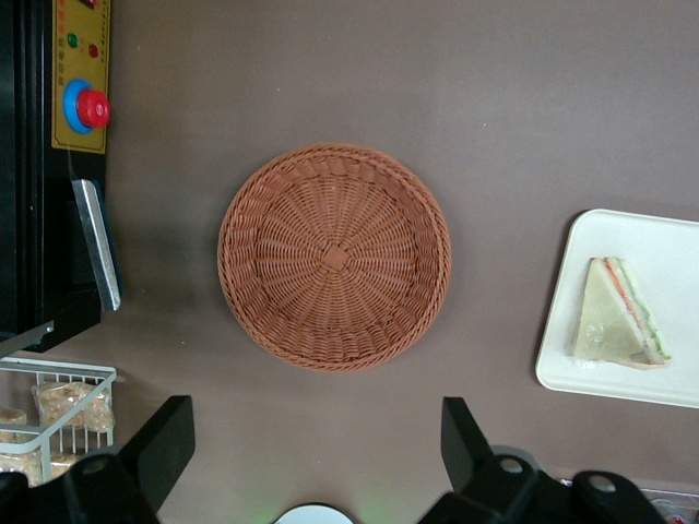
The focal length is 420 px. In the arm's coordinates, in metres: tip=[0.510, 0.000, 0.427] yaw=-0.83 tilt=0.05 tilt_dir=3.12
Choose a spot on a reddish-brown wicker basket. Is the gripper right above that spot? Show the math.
Reddish-brown wicker basket: at (334, 258)
Going straight down, the gripper lands at: (351, 245)
Offset right in the image ≈ -0.023 m
Offset up in the image ≈ -0.017 m
Image right, in the arm's axes = (cos(yaw), sin(yaw)) = (cos(-0.83), sin(-0.83)) = (0.675, -0.738)
Image up, in the arm's axes = (-sin(yaw), cos(yaw)) = (0.738, 0.675)
Move = offset right · image right + offset up · image up = -0.023 · (0.675, -0.738) + (-0.017) · (0.738, 0.675) = (-0.028, 0.005) m
New position = tip + move = (0.510, 0.000) + (-0.028, 0.005) = (0.482, 0.005) m
Length of the move = √((-0.028)² + 0.005²) = 0.028 m
Lined up (within 0.02 m)? 0.028 ≥ 0.02, so no
